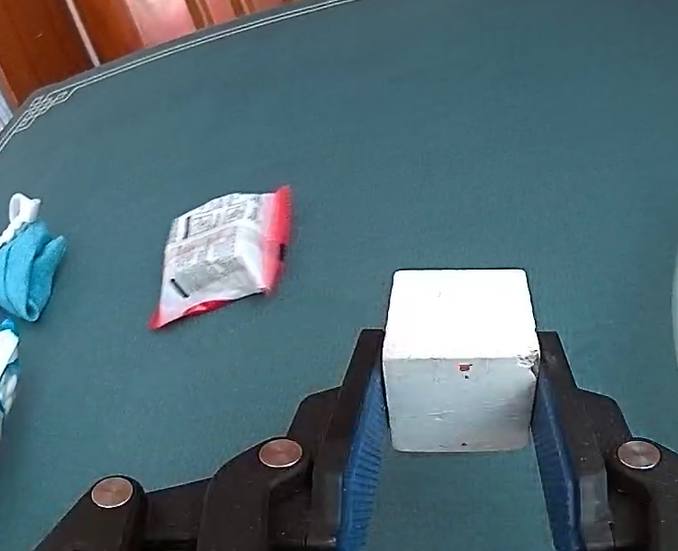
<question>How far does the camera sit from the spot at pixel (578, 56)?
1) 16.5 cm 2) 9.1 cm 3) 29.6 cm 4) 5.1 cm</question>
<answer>3</answer>
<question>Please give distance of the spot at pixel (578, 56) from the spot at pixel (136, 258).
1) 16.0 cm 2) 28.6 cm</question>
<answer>2</answer>
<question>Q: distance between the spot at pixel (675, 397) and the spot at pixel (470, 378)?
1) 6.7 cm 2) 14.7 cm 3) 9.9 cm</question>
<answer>3</answer>
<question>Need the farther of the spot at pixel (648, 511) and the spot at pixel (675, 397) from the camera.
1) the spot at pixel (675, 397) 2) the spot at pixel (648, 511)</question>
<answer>1</answer>
